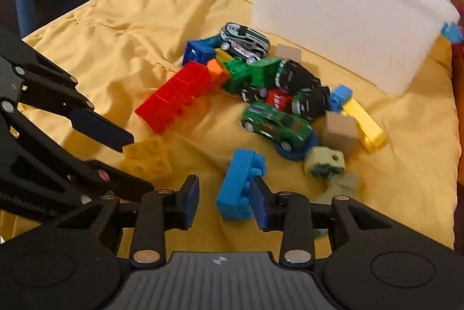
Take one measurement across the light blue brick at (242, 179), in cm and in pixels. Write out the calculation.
Physical span ~ 5.0 cm
Edge pixels: (231, 220), (251, 150)
Span in pixels = sqrt((251 - 231)**2 + (220 - 150)**2) = 73 px
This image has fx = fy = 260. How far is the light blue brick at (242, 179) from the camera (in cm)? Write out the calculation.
Depth = focal length * physical span / span in pixels = 260 * 5.0 / 73 = 17.8 cm
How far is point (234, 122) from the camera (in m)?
0.234
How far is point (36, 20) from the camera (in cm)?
39.8
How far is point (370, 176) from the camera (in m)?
0.196
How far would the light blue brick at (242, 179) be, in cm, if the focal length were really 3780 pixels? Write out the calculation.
Depth = focal length * physical span / span in pixels = 3780 * 5.0 / 73 = 258.9 cm
